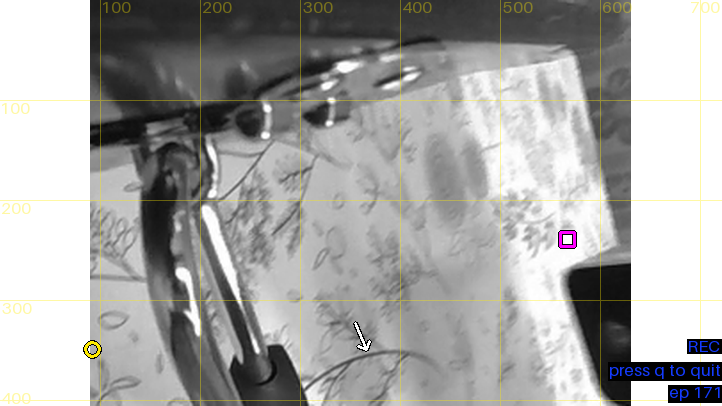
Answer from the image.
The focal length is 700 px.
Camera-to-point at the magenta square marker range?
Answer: It's roughly 0.450 m from the lens.
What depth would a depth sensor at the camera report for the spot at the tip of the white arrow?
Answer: Estimated at 0.206 m.
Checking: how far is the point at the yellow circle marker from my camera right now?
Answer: It's 0.120 m away.
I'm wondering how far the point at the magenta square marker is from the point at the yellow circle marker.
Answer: About 0.373 m, straight-line.
